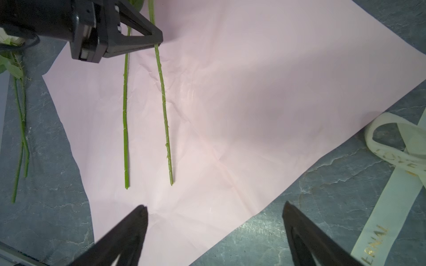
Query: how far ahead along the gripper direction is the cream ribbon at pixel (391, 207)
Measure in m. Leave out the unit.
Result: 0.042
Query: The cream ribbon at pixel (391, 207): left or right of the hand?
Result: right
